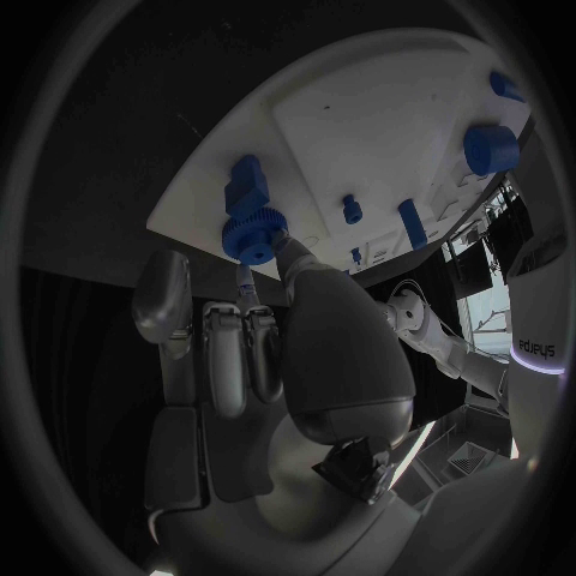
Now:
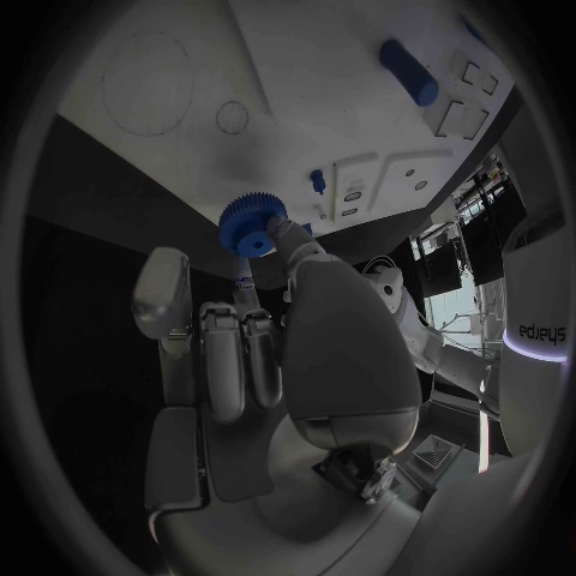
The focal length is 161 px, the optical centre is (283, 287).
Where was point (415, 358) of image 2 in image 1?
[441, 365]
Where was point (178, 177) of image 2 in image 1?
[267, 267]
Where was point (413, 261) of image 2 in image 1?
[444, 263]
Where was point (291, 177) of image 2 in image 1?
[338, 255]
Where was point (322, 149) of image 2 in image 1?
[359, 240]
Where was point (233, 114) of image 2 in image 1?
[309, 240]
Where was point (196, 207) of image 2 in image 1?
[274, 277]
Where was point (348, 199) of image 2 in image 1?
[377, 256]
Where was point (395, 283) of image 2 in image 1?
[414, 308]
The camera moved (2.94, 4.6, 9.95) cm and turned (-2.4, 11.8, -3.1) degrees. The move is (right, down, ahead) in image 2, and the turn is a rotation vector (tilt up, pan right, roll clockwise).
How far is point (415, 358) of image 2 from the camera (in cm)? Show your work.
Match in image 1: (441, 365)
Lens distortion: too large to triangulate
Estimated depth ≈ 38.6 cm
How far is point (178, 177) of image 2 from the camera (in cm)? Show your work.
Match in image 1: (267, 267)
Lens distortion: too large to triangulate
Estimated depth ≈ 11.4 cm
